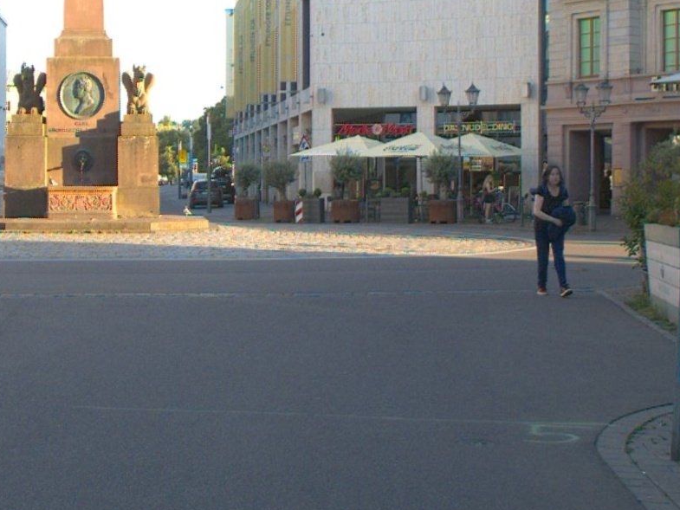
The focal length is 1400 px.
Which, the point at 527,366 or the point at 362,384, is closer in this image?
the point at 362,384

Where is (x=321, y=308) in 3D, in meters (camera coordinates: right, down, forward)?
(-0.21, 0.58, 16.01)

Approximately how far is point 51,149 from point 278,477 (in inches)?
1037

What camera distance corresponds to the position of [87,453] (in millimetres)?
7512

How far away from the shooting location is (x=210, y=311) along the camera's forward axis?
1555cm

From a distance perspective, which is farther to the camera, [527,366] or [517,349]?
[517,349]

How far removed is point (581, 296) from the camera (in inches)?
710

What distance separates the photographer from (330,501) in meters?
6.55

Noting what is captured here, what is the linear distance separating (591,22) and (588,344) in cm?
4212

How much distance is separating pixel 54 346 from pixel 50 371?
1.41m

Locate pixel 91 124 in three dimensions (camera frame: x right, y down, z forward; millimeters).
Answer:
(-5837, -2931, 32489)

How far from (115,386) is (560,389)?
10.6 ft

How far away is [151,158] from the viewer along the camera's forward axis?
1267 inches

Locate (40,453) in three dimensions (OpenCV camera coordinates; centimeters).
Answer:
(-160, 101, 742)

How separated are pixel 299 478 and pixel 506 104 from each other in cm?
5147

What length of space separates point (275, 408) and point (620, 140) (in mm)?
45080

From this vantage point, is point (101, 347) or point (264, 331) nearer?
point (101, 347)

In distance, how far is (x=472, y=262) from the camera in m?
24.2

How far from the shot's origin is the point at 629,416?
30.5 feet

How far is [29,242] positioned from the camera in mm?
26772

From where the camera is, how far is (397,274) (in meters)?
21.1

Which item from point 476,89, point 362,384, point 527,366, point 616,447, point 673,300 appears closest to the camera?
point 616,447

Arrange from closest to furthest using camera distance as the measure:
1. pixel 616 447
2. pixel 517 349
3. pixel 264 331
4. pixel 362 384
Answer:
pixel 616 447, pixel 362 384, pixel 517 349, pixel 264 331
